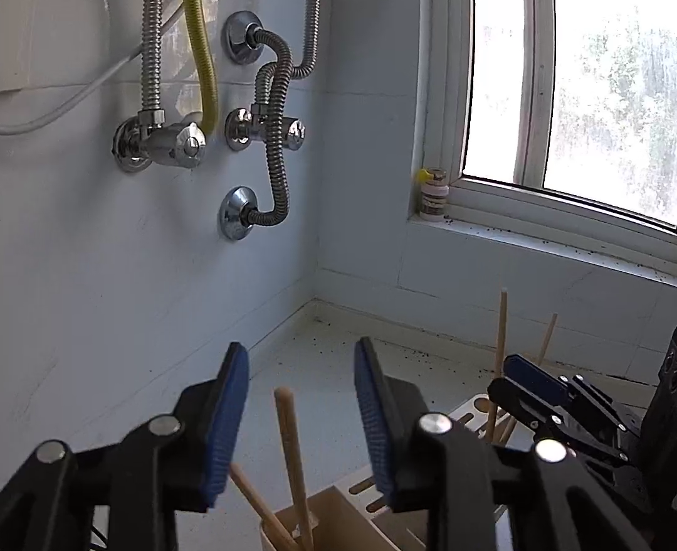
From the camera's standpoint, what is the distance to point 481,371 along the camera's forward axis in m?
0.592

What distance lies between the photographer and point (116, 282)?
0.303m

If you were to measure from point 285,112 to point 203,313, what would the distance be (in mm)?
281

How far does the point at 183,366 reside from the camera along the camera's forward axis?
16.39 inches

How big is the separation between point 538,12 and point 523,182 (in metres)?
0.300

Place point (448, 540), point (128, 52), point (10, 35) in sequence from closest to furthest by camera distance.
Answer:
point (448, 540) → point (10, 35) → point (128, 52)

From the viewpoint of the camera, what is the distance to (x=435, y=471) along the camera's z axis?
6.9cm

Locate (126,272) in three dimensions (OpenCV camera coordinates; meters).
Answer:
(-0.190, -0.001, 0.311)

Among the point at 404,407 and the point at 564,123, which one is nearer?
the point at 404,407

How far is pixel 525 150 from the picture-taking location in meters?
0.567

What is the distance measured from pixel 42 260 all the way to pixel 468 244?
0.535m

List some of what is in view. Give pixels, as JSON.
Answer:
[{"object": "short chopstick", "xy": [294, 460]}, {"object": "window", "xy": [591, 41]}]

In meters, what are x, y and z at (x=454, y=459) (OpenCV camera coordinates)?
(0.023, 0.036, 0.067)

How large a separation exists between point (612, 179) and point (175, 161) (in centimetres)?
65.6

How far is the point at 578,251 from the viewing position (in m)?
0.524

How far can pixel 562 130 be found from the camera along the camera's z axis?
0.538m

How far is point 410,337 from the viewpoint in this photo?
0.643 metres

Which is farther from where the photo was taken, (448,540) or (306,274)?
(306,274)
